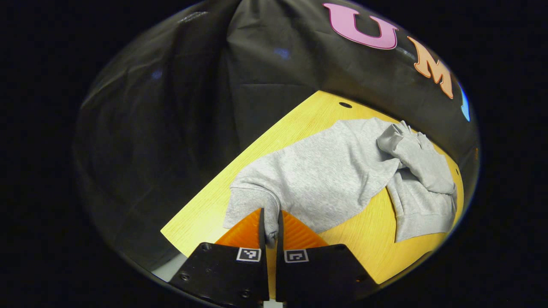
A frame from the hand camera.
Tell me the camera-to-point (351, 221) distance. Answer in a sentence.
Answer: The camera is separated from point (351, 221) by 14.6 centimeters.
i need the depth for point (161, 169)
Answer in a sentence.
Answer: The estimated depth of point (161, 169) from the camera is 31.0 centimeters.
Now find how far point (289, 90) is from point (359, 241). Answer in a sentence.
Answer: The actual distance between point (359, 241) and point (289, 90) is close to 62.1 centimeters.
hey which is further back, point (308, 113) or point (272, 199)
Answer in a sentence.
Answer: Between point (308, 113) and point (272, 199), the greater distance from the camera belongs to point (308, 113).
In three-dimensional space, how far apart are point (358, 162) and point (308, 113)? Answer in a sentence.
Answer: Between point (358, 162) and point (308, 113), the distance is 23.7 centimeters.
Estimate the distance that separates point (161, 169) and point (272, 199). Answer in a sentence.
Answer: The actual distance between point (161, 169) and point (272, 199) is close to 38.0 centimeters.
